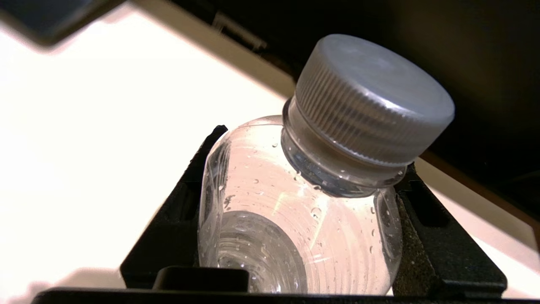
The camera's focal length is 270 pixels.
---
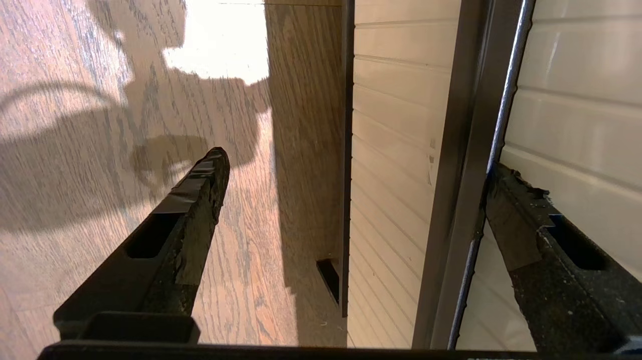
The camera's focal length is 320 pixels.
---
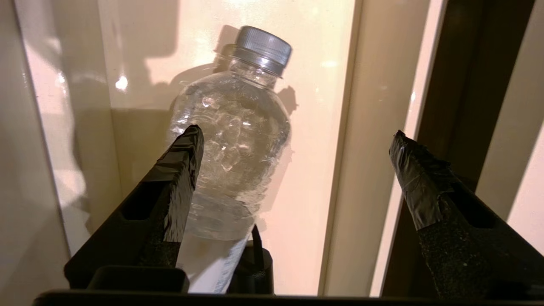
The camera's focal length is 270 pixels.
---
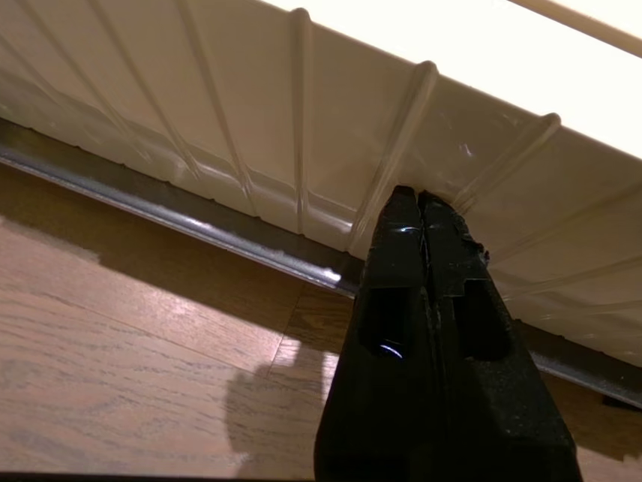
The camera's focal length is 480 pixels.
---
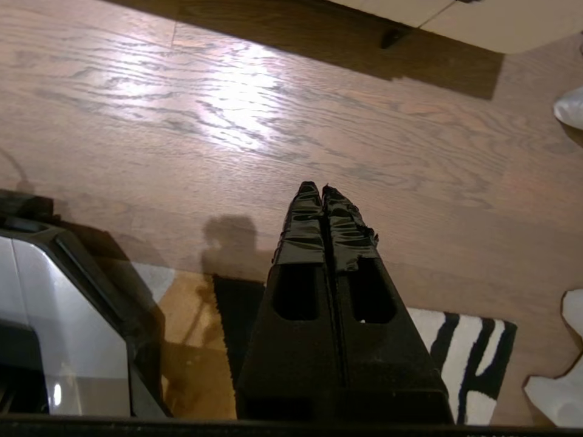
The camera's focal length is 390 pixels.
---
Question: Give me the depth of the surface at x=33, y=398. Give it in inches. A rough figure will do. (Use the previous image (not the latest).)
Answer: 18 inches

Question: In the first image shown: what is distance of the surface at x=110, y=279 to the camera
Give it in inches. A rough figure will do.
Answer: 6 inches

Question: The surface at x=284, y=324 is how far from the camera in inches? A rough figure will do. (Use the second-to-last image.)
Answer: 19 inches

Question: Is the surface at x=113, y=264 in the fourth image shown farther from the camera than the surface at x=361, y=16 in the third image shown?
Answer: yep

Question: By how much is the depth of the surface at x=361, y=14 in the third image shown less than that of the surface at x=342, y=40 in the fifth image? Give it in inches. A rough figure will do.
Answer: 17 inches

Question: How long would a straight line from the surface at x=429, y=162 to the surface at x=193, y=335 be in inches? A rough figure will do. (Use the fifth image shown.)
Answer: 20 inches

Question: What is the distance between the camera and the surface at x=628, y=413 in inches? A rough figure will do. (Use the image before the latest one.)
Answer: 18 inches

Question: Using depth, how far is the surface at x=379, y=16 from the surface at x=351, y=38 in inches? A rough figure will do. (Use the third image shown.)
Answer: 1 inch

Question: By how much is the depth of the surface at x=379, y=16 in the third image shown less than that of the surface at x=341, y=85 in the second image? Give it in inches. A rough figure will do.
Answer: 7 inches

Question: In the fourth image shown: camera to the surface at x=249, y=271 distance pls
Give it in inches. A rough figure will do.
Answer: 19 inches

